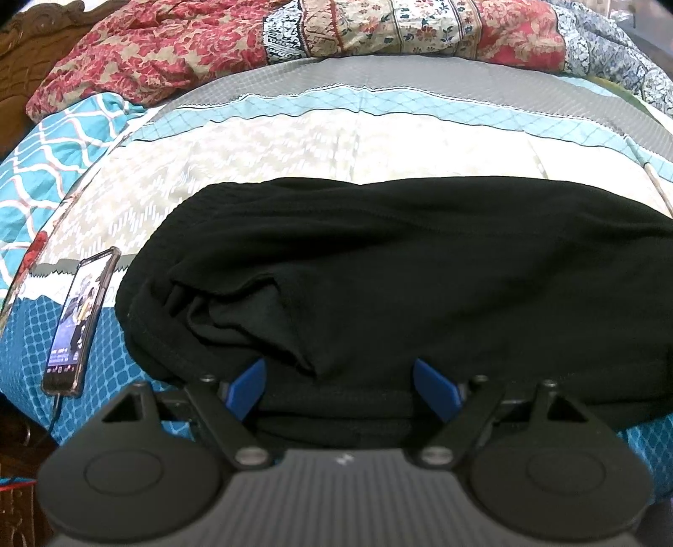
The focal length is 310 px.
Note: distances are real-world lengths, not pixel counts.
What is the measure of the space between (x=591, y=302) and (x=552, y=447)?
0.558 feet

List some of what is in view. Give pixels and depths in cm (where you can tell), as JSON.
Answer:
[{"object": "phone", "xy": [80, 320], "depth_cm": 21.1}, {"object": "wooden headboard", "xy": [25, 55]}, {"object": "red floral quilt", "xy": [168, 51], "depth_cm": 46.7}, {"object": "patterned bedsheet", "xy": [274, 147], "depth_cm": 31.4}]

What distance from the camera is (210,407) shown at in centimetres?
7.7

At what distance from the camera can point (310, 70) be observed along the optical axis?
18.14 inches

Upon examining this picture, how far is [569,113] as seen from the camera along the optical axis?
0.34m

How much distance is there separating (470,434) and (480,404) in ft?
0.06

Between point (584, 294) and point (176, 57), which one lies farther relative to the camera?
point (176, 57)

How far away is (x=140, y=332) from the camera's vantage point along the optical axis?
137mm

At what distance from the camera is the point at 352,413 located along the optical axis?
139 millimetres

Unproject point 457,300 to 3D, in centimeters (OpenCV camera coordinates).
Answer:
(6.5, 0.7, 17.1)

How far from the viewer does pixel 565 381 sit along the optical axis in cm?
14.0

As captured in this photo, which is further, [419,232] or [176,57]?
[176,57]

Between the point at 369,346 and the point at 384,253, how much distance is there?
0.06 m

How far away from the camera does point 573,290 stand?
0.565 ft

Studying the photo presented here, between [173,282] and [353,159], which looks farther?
[353,159]

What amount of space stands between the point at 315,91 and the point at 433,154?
240mm

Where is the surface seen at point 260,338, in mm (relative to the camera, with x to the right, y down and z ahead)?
(-41, 25, 148)

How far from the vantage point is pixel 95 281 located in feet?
0.78
